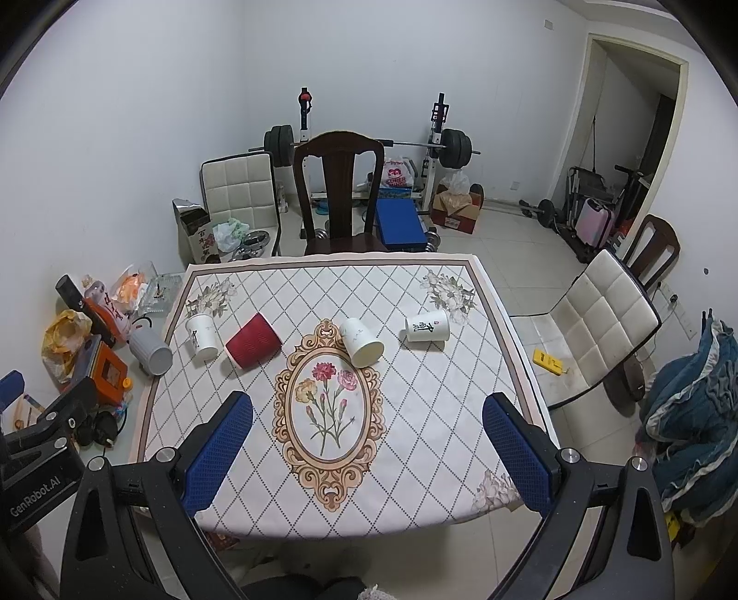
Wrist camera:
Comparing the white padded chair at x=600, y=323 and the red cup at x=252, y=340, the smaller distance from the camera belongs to the red cup.
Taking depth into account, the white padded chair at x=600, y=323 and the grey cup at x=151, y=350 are 141.9 centimeters apart.
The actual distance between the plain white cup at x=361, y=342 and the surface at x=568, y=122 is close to 310.1 centimeters.
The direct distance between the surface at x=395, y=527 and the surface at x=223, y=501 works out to 30.9 centimeters.
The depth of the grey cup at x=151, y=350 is 49.1 centimeters.
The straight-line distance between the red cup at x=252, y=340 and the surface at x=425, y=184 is 208.7 centimeters.
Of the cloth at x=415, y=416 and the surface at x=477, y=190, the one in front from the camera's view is the cloth at x=415, y=416.
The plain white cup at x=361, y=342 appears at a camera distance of 54.9 centimeters.
